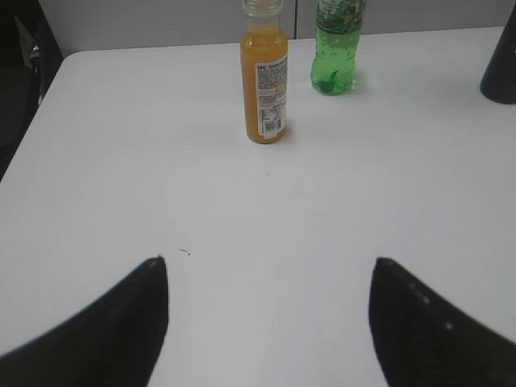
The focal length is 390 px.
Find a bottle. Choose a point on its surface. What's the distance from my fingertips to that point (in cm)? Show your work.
Where the fingertips would meet: at (267, 289), depth ≈ 12.0 cm
Bottle: at (264, 46), depth ≈ 41.1 cm
Ahead = object depth − fingertip depth = 41.1 − 12.0 = 29.1 cm
Right of the fingertips ≈ 0.2 cm
Down from the fingertips ≈ -17.3 cm
Distance = √(ahead² + right² + down²) = √(29.1² + 0.2² + (-17.3)²) = 33.9 cm
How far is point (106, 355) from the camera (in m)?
0.079
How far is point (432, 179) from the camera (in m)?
0.458
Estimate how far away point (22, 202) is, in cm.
43.9
